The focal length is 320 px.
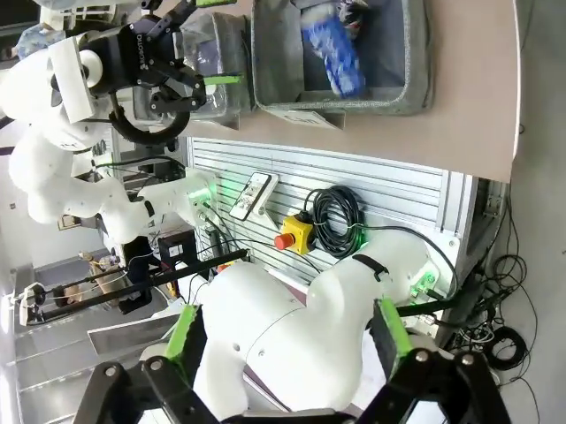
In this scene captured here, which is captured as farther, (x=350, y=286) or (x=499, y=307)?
(x=499, y=307)

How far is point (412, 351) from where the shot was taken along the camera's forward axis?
0.095 meters

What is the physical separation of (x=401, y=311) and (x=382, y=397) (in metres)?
0.483

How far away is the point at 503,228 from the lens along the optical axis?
103.8cm

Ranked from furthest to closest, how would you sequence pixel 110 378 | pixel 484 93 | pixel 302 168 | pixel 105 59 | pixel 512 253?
pixel 512 253
pixel 302 168
pixel 484 93
pixel 105 59
pixel 110 378

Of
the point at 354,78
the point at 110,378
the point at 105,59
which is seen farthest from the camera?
the point at 354,78

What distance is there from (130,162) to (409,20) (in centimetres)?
232.0

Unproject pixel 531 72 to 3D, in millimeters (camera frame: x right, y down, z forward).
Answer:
(913, -534, 811)

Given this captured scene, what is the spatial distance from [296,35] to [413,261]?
1.521ft

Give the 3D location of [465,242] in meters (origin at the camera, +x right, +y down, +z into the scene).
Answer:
(0.355, 0.047, 0.545)

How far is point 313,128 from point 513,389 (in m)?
1.506

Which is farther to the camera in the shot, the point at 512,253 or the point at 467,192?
the point at 512,253

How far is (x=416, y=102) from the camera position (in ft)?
1.171

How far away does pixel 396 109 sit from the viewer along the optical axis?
36.4 centimetres

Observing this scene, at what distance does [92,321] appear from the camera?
11.403 feet

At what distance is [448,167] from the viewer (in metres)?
0.391

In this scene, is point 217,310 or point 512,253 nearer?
point 217,310

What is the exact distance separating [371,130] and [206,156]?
0.780m

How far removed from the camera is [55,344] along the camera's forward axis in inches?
116.57

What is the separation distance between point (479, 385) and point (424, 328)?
583 mm

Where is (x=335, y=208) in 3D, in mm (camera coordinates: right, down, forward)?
(122, -22, 721)

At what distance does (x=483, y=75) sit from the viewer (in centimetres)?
31.7

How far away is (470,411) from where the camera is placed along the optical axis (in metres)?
0.070
